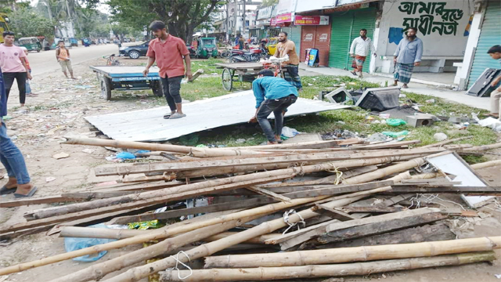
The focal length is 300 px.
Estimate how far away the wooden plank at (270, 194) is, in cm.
265.2
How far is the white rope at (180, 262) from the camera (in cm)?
213.1
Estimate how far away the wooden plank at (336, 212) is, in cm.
256.4
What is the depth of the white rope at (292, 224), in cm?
254.2
